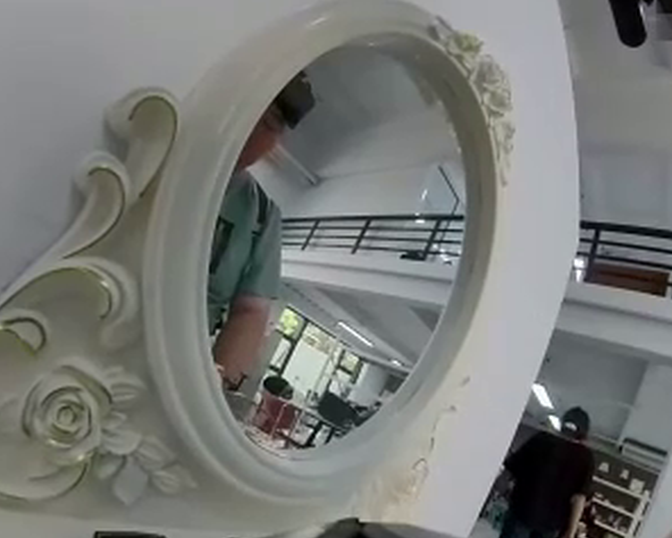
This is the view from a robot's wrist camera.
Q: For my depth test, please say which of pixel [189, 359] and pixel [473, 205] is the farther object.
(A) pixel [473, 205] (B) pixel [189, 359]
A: A
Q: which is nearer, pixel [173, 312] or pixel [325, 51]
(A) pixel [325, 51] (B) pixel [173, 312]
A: B
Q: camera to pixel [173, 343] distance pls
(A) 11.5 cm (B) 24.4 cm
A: B
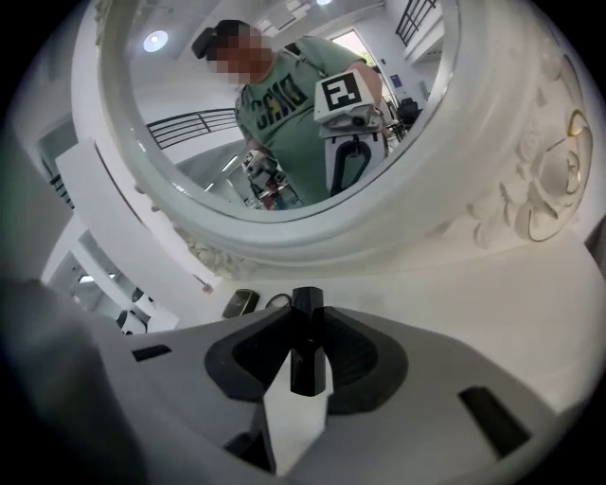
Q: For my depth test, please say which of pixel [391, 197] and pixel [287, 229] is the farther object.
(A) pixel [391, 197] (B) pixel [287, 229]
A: B
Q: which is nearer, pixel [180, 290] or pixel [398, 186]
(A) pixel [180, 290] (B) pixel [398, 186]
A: B
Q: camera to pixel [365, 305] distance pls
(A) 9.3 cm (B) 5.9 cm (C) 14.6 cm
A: C
